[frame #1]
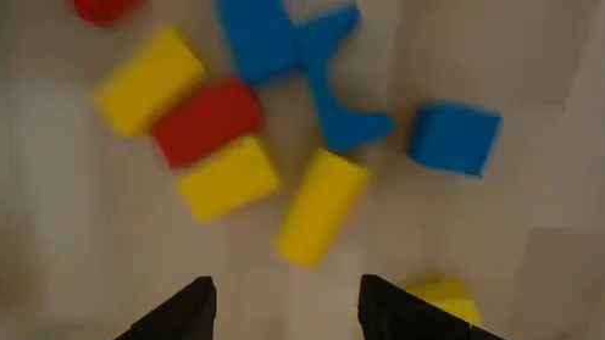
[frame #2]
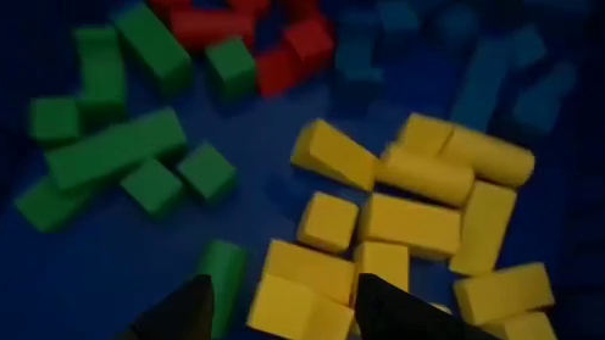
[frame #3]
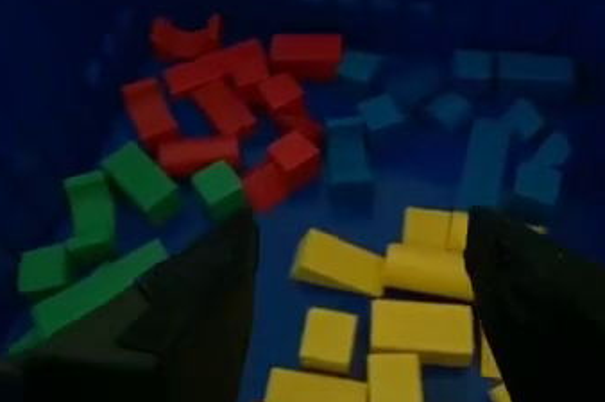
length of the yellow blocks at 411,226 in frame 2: 62 mm
